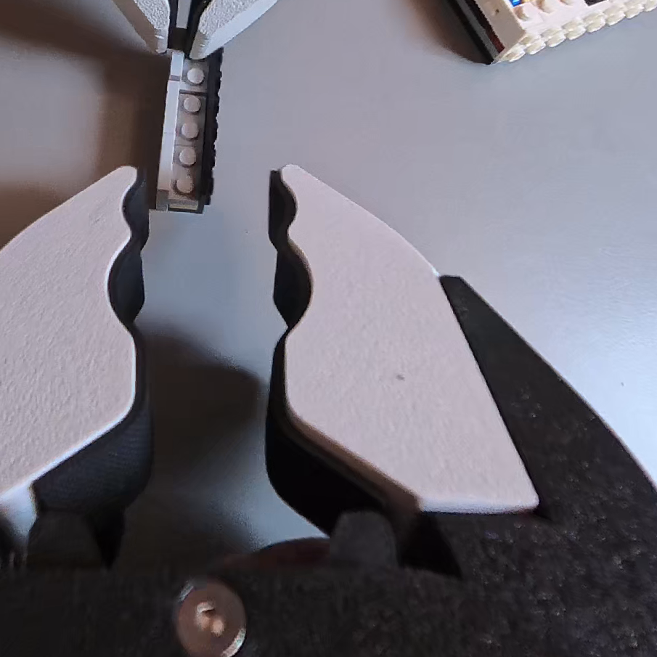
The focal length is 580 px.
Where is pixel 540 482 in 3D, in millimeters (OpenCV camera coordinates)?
(22, 15, 75)

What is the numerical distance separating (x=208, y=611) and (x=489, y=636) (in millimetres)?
24

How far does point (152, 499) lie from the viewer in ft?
0.483

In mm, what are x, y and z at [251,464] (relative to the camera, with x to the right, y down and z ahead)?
(-21, 32, 155)

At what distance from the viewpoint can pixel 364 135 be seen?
17.5 centimetres

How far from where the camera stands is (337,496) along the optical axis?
0.076 m

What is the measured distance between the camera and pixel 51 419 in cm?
6.9

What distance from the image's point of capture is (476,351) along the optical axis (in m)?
0.088

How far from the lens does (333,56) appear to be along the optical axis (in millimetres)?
176

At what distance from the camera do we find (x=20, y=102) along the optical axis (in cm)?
14.6

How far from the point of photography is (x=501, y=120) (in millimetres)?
189

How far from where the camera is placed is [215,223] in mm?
159

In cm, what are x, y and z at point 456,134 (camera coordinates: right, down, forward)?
(3.9, -6.1, 18.4)
